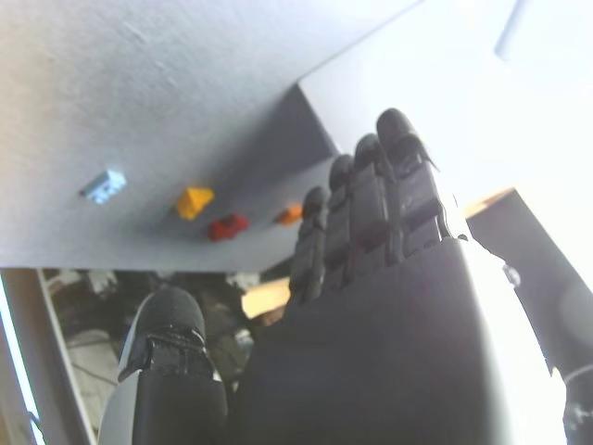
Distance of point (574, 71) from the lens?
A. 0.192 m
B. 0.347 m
B
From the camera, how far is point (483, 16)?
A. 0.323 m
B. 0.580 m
A
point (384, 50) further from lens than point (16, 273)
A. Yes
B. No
B
